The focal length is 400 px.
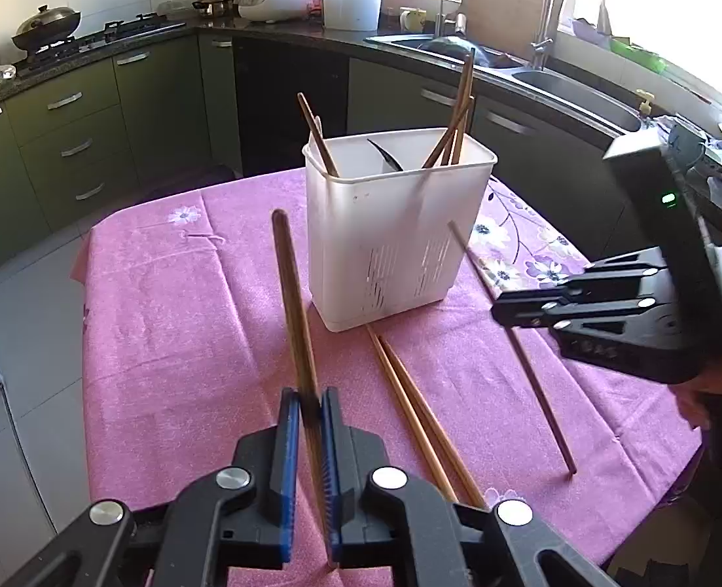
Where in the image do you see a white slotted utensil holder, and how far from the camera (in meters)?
(397, 241), 0.303 meters

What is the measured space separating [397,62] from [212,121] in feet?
3.668

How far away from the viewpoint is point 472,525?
71 millimetres

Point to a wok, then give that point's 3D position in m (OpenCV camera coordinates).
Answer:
(46, 21), at (-1.172, -1.098, 0.933)

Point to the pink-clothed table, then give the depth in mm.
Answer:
(180, 319), 351 mm

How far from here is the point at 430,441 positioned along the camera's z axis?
29.3cm

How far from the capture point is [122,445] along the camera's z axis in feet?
0.841

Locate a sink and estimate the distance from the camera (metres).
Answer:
(567,84), 0.982 metres

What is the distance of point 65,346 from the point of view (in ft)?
3.597

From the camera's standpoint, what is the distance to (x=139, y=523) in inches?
2.39

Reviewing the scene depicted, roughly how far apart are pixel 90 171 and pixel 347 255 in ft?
5.369

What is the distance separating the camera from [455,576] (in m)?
0.050

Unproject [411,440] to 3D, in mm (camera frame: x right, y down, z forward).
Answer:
(41, 111, 293)

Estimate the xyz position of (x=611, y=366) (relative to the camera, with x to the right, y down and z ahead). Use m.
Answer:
(0.123, 0.034, 0.167)

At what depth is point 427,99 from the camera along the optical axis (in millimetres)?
921

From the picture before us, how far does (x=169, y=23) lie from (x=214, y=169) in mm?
794

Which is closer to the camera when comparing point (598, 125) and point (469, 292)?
point (469, 292)

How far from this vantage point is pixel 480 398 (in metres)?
0.325

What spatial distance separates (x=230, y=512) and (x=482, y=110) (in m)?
0.947

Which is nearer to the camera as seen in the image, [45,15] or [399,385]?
[399,385]

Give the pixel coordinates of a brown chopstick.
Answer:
[295,300]

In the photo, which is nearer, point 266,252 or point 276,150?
point 266,252
